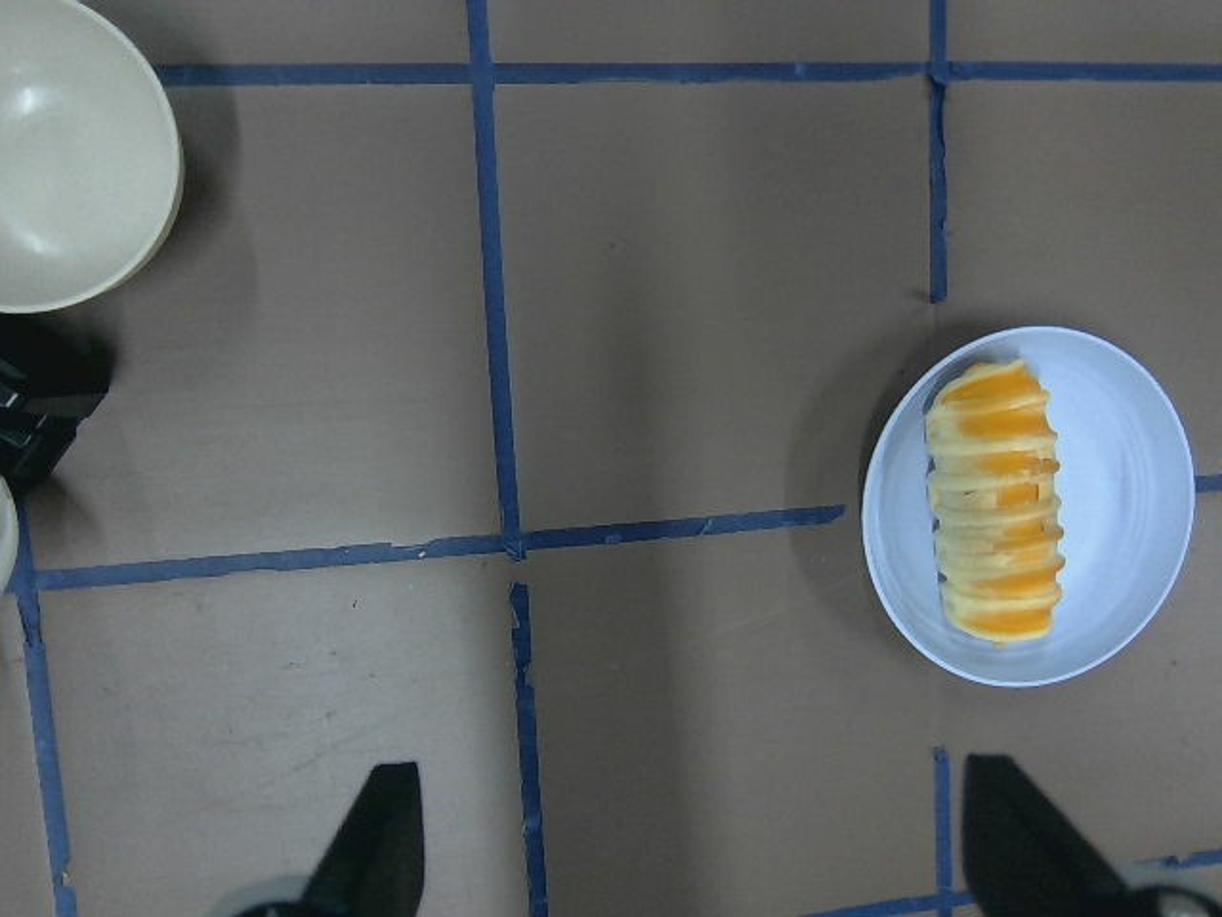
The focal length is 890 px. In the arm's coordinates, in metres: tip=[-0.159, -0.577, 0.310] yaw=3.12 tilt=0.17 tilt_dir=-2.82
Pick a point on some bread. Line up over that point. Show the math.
Bread: pixel (995, 501)
Where the gripper would land: (549, 539)
Offset right in the image: about 0.229 m
Offset up in the image: about 0.016 m
Image right, in the arm's axes = (cos(yaw), sin(yaw)) = (cos(3.12), sin(3.12)) = (-1.000, 0.022)
Image up, in the arm's axes = (-sin(yaw), cos(yaw)) = (-0.022, -1.000)
Move = offset right * image right + offset up * image up = 0.229 * (-1.000, 0.022) + 0.016 * (-0.022, -1.000) = (-0.229, -0.011) m
Target = tip + move = (-0.159, -0.577) + (-0.229, -0.011) = (-0.388, -0.588) m
Distance to move = sqrt((-0.229)^2 + (-0.011)^2) = 0.229 m
Lined up to begin with (within 0.02 m)? 0.229 >= 0.02, so no
